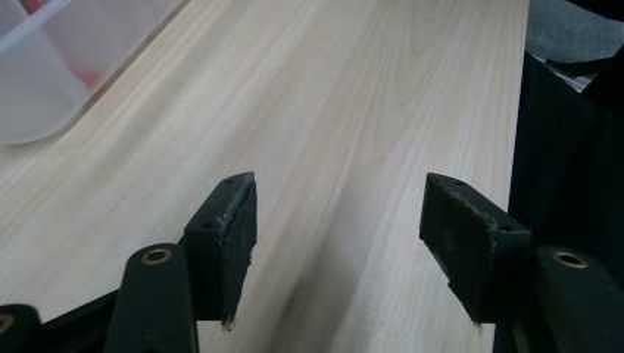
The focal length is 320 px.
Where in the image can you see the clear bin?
(44, 81)

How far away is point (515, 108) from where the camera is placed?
192 mm

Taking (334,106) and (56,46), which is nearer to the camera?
(56,46)

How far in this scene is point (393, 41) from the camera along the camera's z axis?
199 millimetres

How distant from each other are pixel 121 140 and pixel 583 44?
1804 millimetres

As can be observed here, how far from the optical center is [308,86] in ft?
0.567

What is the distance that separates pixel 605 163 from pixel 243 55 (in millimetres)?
292

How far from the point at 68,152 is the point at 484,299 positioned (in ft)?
0.532

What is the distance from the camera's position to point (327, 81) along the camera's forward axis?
176 millimetres

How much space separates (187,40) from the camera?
0.566 ft

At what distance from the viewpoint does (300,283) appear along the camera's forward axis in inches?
5.09

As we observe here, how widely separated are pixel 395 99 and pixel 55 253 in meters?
0.171

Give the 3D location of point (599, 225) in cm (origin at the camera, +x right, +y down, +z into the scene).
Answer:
(21.0, 3.6, 23.1)

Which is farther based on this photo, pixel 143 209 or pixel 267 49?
pixel 267 49

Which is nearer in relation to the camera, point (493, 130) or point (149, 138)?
point (149, 138)

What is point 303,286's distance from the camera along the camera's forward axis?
0.423 feet

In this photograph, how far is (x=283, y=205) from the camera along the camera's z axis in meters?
0.142

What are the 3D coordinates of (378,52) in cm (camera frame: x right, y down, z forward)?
(4.0, -7.5, 19.3)
